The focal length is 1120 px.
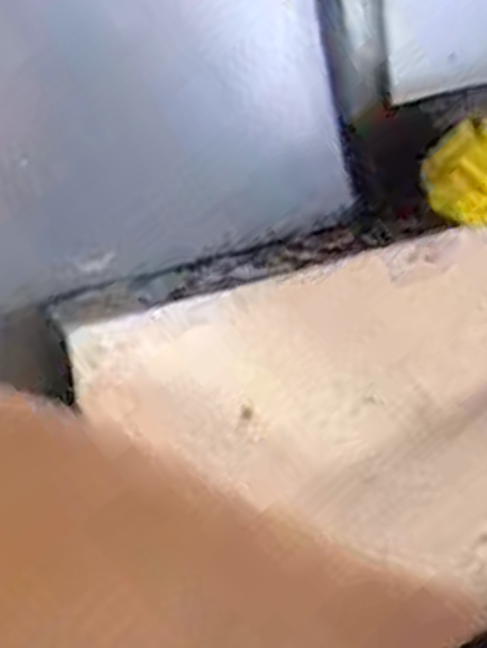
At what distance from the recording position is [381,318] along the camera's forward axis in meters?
0.50

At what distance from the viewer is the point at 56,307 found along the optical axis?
450mm

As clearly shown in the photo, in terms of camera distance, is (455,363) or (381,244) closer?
(381,244)

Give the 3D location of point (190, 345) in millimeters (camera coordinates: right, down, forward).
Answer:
(-22, 9, 456)

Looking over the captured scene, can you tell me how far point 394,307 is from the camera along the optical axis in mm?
502

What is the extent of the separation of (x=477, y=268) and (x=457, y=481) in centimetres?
13.2

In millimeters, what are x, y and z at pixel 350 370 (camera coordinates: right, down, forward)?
(49, 21, 506)

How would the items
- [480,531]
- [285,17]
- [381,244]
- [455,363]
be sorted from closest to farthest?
[285,17] → [381,244] → [455,363] → [480,531]

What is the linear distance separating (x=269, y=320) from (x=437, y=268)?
8.4cm

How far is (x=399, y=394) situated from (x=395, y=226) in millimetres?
89

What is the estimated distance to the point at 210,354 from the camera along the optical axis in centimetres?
46.4

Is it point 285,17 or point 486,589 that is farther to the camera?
point 486,589

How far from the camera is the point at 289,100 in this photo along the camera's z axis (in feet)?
1.50

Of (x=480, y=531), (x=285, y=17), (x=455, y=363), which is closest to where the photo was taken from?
(x=285, y=17)

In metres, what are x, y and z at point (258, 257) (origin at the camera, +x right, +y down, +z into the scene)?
(0.007, -0.028, 0.482)

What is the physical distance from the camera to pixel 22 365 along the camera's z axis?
45.4cm

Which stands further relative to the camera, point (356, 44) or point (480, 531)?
point (480, 531)

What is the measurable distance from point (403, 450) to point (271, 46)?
21.0cm

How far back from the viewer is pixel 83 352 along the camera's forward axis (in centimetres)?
43.6

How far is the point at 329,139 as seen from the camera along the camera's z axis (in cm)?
47.2

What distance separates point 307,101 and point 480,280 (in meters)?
0.12

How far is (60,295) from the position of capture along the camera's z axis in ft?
1.49

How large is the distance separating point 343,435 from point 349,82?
162 millimetres
